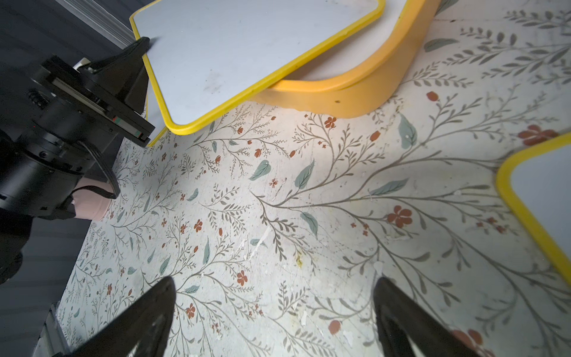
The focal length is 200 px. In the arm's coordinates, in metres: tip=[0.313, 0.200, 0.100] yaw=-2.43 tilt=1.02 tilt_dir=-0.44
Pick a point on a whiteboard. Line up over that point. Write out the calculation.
Whiteboard: at (221, 43)
Going straight down, the gripper lands at: (337, 283)
Offset right in the image ≈ -0.058 m
Offset up in the image ≈ 0.194 m
Image right, in the arm's axes = (cos(yaw), sin(yaw)) = (cos(-2.43), sin(-2.43)) = (-0.757, -0.653)
Image up, in the arm's axes = (-sin(yaw), cos(yaw)) = (0.653, -0.757)
Move = offset right * image right + offset up * image up = -0.058 * (-0.757, -0.653) + 0.194 * (0.653, -0.757) = (0.171, -0.109) m
Goal = tip + move = (0.313, 0.200) + (0.171, -0.109) = (0.484, 0.091) m
Distance to move = sqrt(0.171^2 + (-0.109)^2) = 0.203 m
Lined up already (within 0.02 m)? 0.203 >= 0.02, so no
